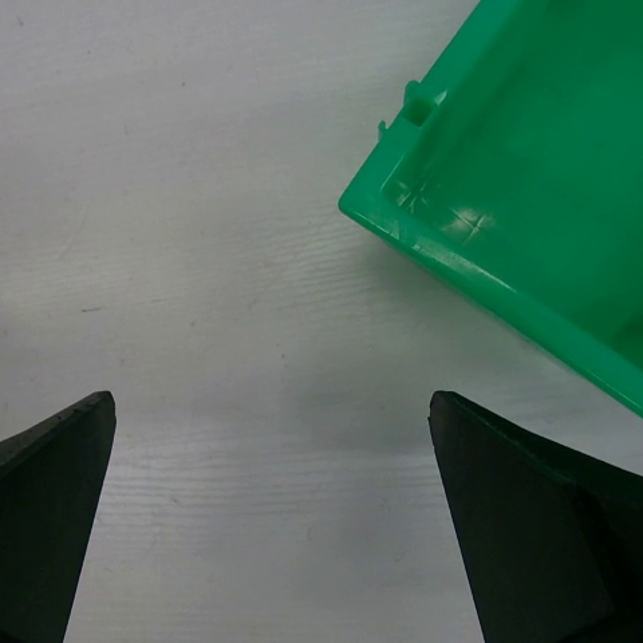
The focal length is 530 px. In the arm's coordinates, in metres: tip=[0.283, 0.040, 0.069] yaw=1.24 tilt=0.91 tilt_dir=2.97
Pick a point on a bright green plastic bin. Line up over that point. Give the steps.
Bright green plastic bin: at (564, 174)
Spot straight below the gripper: (315, 373)
Offset right in the picture ~ 0.102 m
Offset up in the picture ~ 0.083 m
Picture right, in the arm's axes = (cos(yaw), sin(yaw)) = (cos(1.24), sin(1.24)) = (0.325, 0.946)
Picture up, in the arm's axes = (-sin(yaw), cos(yaw)) = (-0.946, 0.325)
Move = offset right * picture right + offset up * picture up = 0.102 * (0.325, 0.946) + 0.083 * (-0.946, 0.325) = (-0.045, 0.123) m
Target = tip + move = (0.283, 0.040) + (-0.045, 0.123) = (0.238, 0.163) m
Length of the move = sqrt((-0.045)**2 + 0.123**2) = 0.131 m
Lined up before the move (within 0.02 m)? 0.131 >= 0.02, so no
